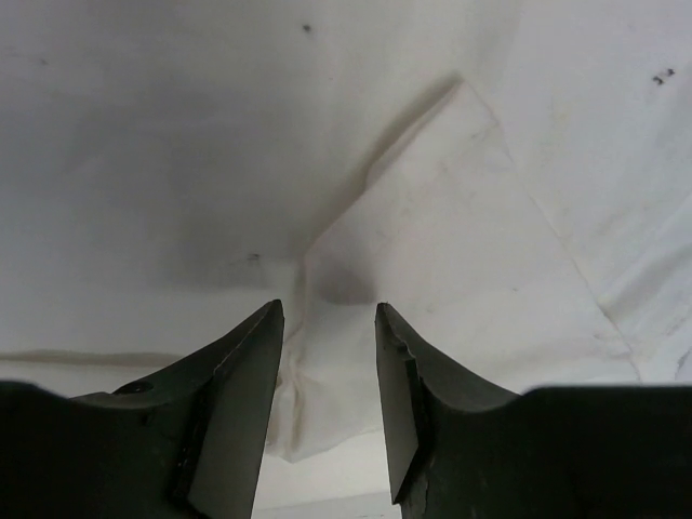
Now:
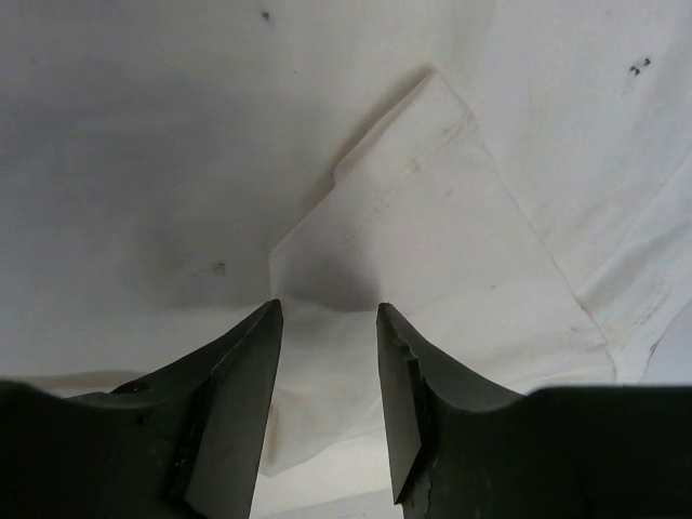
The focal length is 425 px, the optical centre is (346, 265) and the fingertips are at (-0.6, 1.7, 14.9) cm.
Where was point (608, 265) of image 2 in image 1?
[631, 272]
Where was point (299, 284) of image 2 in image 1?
[331, 276]
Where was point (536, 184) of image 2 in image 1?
[559, 189]
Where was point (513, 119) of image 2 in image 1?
[536, 126]
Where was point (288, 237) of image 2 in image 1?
[322, 231]
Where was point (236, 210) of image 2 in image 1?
[273, 205]
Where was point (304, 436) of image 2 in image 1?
[327, 425]
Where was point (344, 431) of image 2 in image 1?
[365, 424]
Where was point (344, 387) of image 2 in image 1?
[366, 379]
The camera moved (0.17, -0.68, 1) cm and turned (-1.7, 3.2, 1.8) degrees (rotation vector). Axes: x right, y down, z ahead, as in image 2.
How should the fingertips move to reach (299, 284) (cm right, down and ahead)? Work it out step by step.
In image 1: (331, 276)
Lens distortion: small
Without the rotation = (331, 276) rotated by (1.7, -3.2, -1.8) degrees = (307, 264)
Shift in y = 264 - 284 = -20 px
Pixels from centre = 264 - 265 = -1 px
Depth = (focal length × move down - pixels from centre × move ahead) / shift = (425 × (-0.68) - (-1) × 1) / (-20) = (-289 - (-1)) / (-20) = -288 / (-20) = 14.4 cm
Right of the camera = (x - centre x) × depth / focal length = (299 - 346) × 14.4 / 425 = -1.6 cm
Down from the camera = (y - centre y) × depth / focal length = (284 - 265) × 14.4 / 425 = 0.6 cm
Offset = (right, down, depth) - fingertips = (-1.6, 0.6, 14.4) - (-0.6, 1.7, 14.9) = (-1.0, -1.1, -0.5) cm
Would the fingertips close on that exact spot? maybe
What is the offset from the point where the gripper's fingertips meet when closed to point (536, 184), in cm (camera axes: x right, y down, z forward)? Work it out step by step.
In image 1: (559, 189)
Lens distortion: small
Without the rotation = (559, 189) rotated by (1.7, -3.2, -1.8) degrees = (529, 172)
Shift in y = 172 - 184 = -12 px
Pixels from centre = 172 - 265 = -93 px
Depth = (focal length × move down - pixels from centre × move ahead) / shift = (425 × (-0.68) - (-93) × 1) / (-12) = (-289 - (-93)) / (-12) = -196 / (-12) = 16.3 cm
Right of the camera = (x - centre x) × depth / focal length = (536 - 346) × 16.3 / 425 = 7.3 cm
Down from the camera = (y - centre y) × depth / focal length = (184 - 265) × 16.3 / 425 = -3.1 cm
Offset = (right, down, depth) - fingertips = (7.3, -3.1, 16.3) - (-0.6, 1.7, 14.9) = (7.9, -4.8, 1.4) cm
Would the fingertips close on that exact spot? no
